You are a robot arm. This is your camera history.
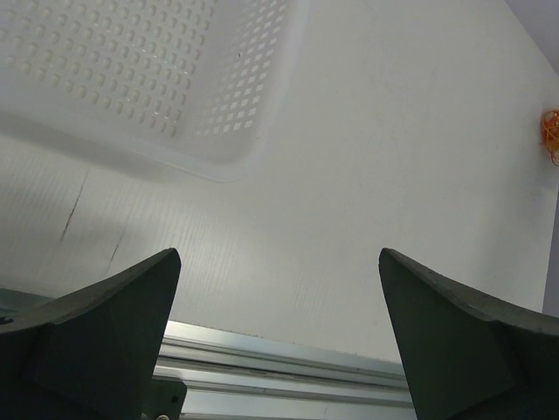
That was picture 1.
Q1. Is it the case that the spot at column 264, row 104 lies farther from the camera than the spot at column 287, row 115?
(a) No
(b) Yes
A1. (a)

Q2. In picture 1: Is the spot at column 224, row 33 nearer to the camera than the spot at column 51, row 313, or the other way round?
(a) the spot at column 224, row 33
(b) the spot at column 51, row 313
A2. (b)

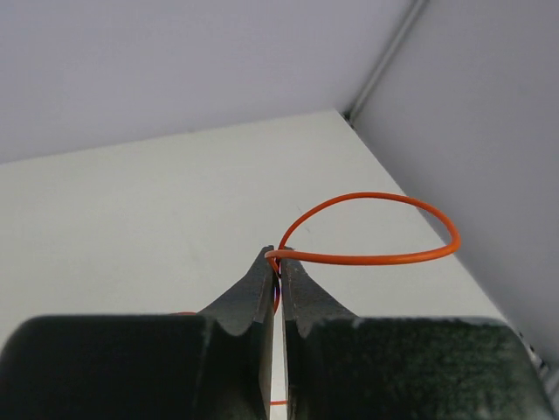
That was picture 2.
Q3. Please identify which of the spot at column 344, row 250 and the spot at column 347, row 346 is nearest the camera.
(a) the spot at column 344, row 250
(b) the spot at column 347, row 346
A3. (b)

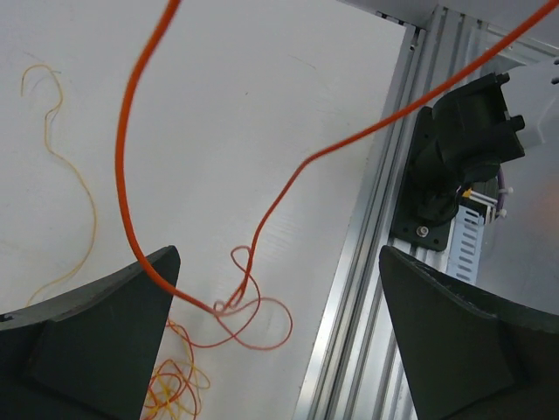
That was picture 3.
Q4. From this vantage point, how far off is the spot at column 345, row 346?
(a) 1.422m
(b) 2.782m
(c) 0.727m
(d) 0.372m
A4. (d)

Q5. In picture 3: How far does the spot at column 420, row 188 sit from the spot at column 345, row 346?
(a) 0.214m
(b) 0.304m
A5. (a)

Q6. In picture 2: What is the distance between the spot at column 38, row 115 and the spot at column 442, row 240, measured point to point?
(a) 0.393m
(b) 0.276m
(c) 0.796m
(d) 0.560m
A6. (c)

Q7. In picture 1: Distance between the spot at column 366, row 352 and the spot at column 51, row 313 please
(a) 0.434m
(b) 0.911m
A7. (a)

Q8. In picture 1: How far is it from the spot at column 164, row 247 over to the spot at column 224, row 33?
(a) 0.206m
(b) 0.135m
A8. (a)

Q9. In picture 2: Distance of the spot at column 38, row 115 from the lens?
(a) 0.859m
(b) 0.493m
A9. (b)

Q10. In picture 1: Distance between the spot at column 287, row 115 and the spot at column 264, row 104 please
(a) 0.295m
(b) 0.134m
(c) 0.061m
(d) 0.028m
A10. (b)

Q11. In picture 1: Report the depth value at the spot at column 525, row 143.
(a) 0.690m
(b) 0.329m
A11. (a)

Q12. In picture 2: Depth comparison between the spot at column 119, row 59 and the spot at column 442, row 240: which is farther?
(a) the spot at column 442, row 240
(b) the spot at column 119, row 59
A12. (a)

